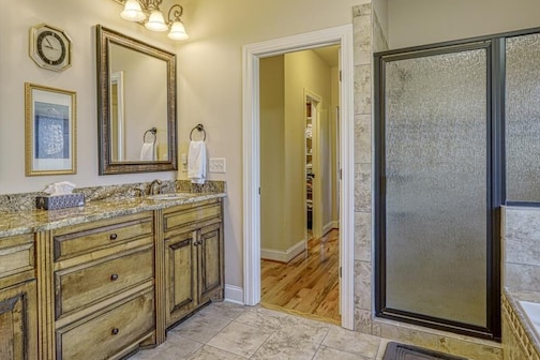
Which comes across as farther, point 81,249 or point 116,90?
point 116,90

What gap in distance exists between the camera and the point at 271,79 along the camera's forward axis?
3.81m

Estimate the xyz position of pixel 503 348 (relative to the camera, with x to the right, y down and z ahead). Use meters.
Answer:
(1.36, 0.98, 1.99)

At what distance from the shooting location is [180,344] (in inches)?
85.2

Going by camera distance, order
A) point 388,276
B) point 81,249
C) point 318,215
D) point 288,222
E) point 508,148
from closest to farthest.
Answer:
point 81,249
point 508,148
point 388,276
point 288,222
point 318,215

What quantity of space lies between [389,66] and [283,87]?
1.68 m

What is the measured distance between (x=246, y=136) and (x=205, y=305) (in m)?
1.43

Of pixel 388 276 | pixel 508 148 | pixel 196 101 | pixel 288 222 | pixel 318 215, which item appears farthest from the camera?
pixel 318 215

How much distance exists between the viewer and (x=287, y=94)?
377 cm

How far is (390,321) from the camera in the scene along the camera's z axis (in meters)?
2.28

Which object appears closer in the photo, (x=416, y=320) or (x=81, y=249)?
(x=81, y=249)

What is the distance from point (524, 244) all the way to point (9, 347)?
2.65 metres

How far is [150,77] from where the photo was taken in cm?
265

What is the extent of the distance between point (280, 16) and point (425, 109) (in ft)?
4.25

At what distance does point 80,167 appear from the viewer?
2.19 meters

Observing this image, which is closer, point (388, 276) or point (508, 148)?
point (508, 148)

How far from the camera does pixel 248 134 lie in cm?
262

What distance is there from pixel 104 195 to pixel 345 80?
1931 millimetres

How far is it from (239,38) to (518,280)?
100.0 inches

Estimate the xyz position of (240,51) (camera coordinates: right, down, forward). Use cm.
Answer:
(-25, -108, 262)

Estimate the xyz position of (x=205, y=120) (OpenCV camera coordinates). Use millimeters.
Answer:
(-578, -534, 2814)

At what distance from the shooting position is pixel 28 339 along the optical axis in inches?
57.0

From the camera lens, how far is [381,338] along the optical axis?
226cm
